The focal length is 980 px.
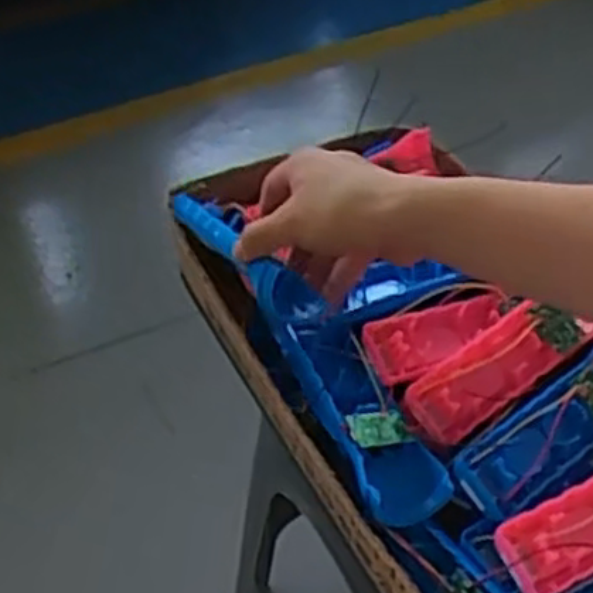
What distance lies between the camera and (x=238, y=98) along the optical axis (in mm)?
2033

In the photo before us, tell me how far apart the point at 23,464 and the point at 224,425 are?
29.5 cm

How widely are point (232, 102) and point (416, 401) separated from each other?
5.023 feet

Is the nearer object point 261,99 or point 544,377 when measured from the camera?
point 544,377

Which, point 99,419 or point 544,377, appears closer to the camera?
point 544,377

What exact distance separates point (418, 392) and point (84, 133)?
4.864 ft

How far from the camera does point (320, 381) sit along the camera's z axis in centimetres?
60.0

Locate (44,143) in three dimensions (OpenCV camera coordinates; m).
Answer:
(-0.483, -0.294, 1.923)

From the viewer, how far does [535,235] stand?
1.495 ft

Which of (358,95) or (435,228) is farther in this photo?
(358,95)

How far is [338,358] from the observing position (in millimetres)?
613

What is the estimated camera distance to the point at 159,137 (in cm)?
193.8

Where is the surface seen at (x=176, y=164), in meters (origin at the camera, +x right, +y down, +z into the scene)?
(-0.233, -0.257, 1.931)

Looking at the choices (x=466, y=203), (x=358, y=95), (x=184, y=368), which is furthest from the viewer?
(x=358, y=95)

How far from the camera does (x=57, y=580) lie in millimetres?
1406

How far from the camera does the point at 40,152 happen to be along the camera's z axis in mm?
1932

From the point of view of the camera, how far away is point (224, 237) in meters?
0.647

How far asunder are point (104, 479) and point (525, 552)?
992mm

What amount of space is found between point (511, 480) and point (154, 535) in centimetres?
94.9

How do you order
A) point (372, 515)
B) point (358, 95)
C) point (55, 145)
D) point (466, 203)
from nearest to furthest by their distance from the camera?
point (466, 203)
point (372, 515)
point (55, 145)
point (358, 95)

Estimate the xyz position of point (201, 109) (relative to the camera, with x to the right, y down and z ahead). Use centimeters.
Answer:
(-19.1, -37.8, 200.1)

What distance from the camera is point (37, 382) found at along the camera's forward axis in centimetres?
142.3

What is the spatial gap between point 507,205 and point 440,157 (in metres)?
0.313
